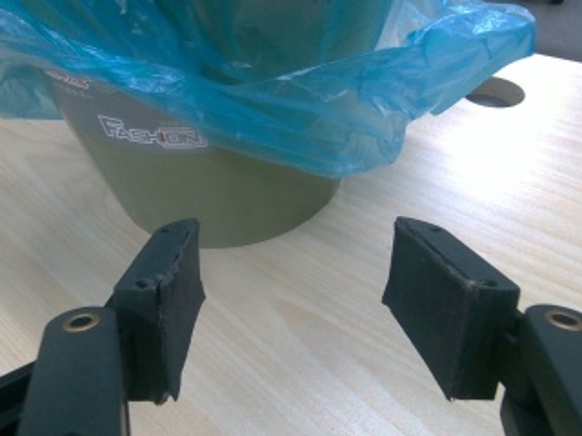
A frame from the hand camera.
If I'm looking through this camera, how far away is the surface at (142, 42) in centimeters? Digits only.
12.8
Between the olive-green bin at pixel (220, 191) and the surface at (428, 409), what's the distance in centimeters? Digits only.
13.6
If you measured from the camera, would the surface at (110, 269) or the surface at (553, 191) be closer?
surface at (110, 269)
